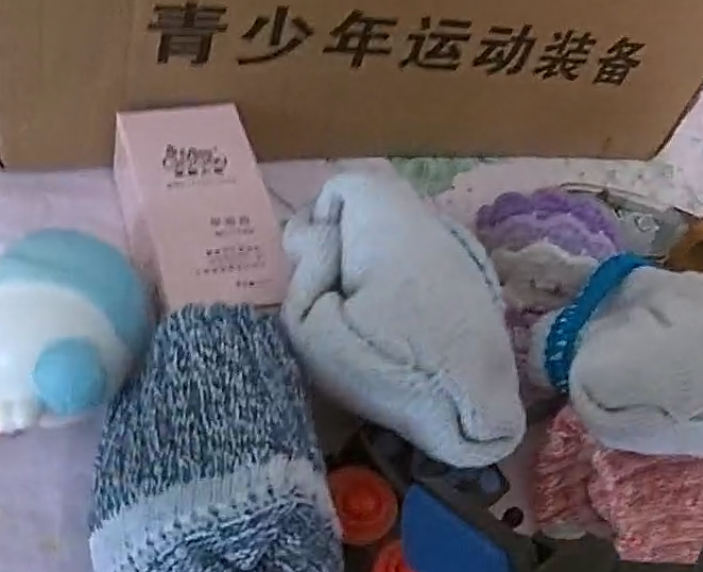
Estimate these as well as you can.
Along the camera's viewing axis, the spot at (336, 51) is 24.2 centimetres out.
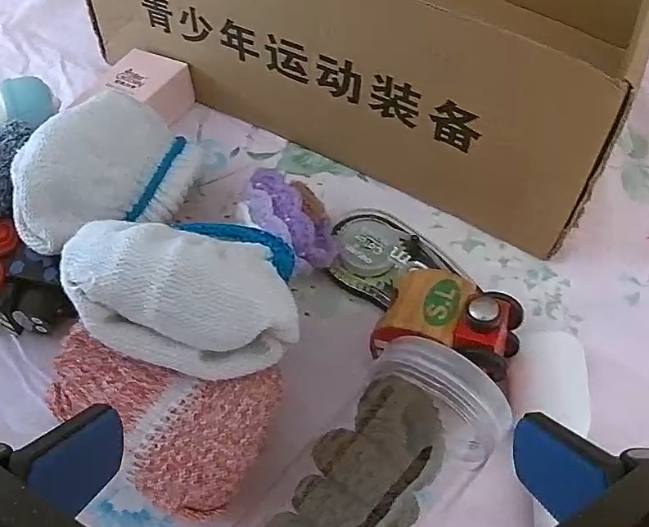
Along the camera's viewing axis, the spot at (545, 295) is 25.9 centimetres out.
